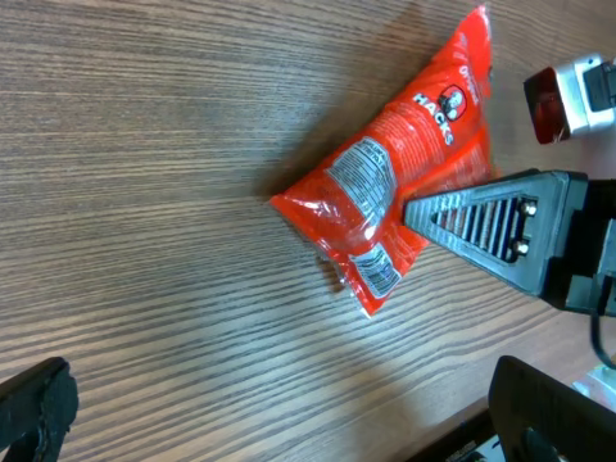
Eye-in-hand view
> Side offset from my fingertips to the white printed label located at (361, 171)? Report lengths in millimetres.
right by 41 millimetres
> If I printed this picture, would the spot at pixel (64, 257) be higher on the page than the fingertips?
yes
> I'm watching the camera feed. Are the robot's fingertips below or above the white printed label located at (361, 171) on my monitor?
below
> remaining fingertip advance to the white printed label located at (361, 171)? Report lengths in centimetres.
about 13.8 centimetres
